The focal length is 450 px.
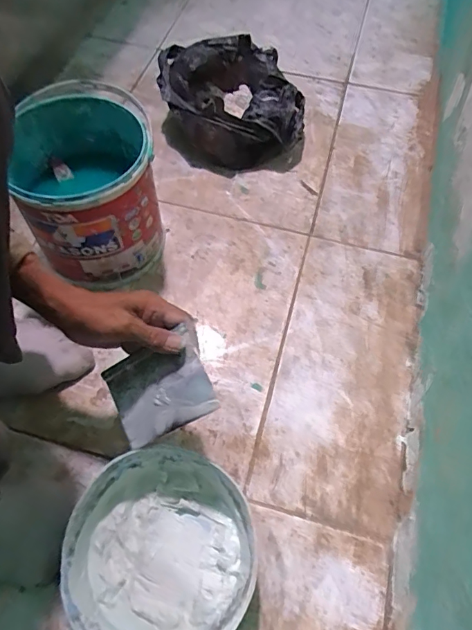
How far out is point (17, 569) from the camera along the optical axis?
1.511ft

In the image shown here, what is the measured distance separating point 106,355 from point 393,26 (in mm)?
1014

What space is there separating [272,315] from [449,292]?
23.2 cm

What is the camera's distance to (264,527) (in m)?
0.499

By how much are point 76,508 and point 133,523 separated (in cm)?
7.5

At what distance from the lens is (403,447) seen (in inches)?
21.70

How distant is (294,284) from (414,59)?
0.651 meters

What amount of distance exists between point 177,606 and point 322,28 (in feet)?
3.832

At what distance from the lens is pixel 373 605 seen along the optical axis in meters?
0.466

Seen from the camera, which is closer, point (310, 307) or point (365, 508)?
point (365, 508)

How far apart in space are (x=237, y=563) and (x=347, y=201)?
1.852 ft

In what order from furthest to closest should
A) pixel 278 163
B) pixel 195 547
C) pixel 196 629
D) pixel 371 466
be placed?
pixel 278 163 > pixel 371 466 > pixel 195 547 > pixel 196 629

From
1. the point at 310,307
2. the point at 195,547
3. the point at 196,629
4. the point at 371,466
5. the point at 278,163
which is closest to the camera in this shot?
the point at 196,629

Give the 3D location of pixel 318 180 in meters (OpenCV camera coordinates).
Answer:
(0.143, -0.234, 0.780)

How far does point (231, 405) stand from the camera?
57.0cm

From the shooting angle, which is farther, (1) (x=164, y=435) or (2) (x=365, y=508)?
(2) (x=365, y=508)

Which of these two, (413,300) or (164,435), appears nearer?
(164,435)

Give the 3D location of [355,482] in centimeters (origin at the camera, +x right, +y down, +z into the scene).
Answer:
(14.1, 19.8, 52.8)

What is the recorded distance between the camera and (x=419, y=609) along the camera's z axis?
401 mm

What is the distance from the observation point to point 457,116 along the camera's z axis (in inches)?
27.39

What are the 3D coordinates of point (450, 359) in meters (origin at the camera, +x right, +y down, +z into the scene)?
(0.230, 0.048, 0.479)

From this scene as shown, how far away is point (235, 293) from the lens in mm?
656

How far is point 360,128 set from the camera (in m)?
0.850
